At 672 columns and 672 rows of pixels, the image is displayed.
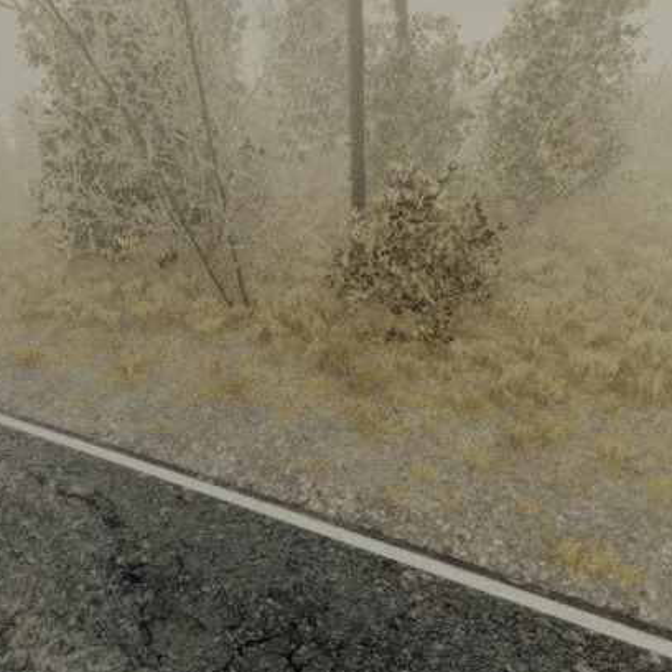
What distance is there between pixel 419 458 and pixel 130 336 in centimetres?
615

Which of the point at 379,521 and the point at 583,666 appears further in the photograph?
the point at 379,521

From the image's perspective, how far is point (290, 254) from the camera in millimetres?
12121

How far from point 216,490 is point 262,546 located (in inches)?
43.7

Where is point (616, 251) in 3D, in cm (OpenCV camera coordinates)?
(528, -154, 1091)

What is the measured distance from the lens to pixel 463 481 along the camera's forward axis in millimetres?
6676

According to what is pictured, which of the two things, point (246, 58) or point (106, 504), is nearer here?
point (106, 504)

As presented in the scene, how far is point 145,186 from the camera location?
34.7ft

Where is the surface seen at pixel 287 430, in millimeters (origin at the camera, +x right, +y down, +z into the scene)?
(-734, 1413, 7598)

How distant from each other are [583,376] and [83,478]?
724cm

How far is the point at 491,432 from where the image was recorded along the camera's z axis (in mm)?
7343

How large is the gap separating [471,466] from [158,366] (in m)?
5.42

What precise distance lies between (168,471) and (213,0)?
1270 cm

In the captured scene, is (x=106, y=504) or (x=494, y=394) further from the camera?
(x=494, y=394)

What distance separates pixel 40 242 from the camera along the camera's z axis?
1407 centimetres

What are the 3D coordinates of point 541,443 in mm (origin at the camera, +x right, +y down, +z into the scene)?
(2638, 1446, 7126)

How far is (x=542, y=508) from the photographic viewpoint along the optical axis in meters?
6.31

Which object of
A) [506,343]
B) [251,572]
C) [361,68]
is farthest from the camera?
[361,68]

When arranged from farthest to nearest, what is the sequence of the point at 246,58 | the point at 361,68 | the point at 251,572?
1. the point at 246,58
2. the point at 361,68
3. the point at 251,572

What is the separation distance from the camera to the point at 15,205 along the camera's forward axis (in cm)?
1690

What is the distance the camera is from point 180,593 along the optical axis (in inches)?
210
